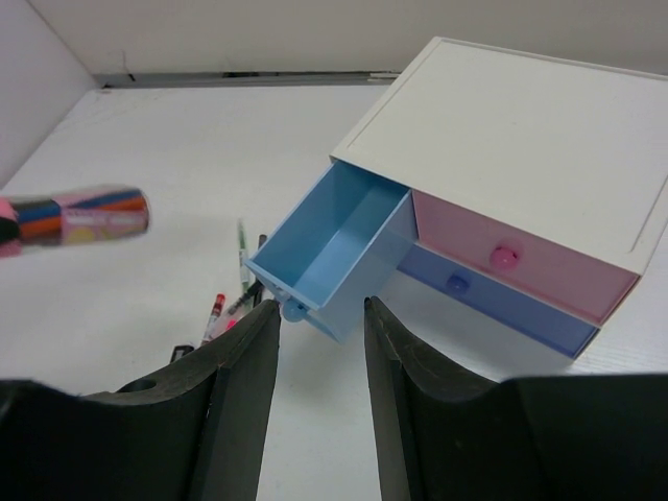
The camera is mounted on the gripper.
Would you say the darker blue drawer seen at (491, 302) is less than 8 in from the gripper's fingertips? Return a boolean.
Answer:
False
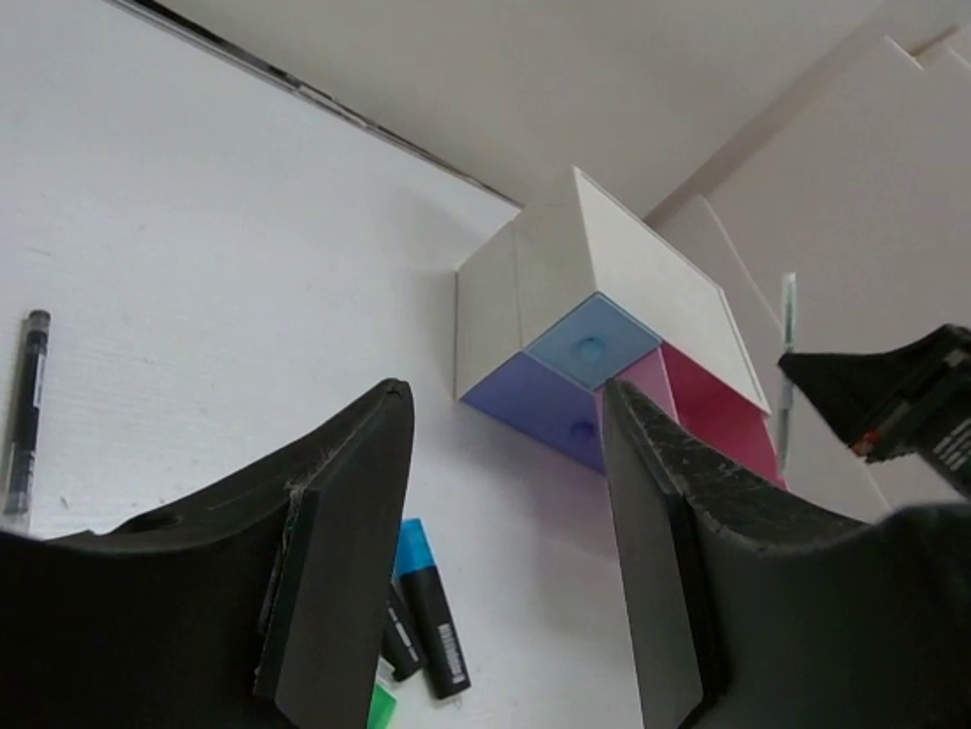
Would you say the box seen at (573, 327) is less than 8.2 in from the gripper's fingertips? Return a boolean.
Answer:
False
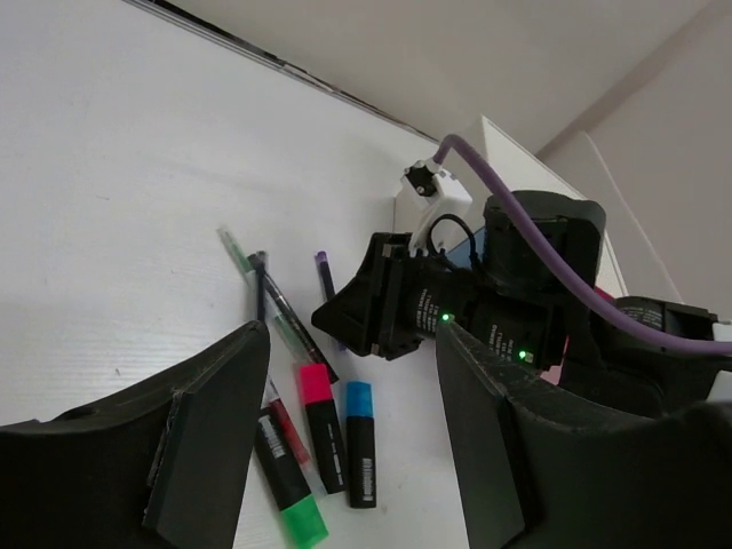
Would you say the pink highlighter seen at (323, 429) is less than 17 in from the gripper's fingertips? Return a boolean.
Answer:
True
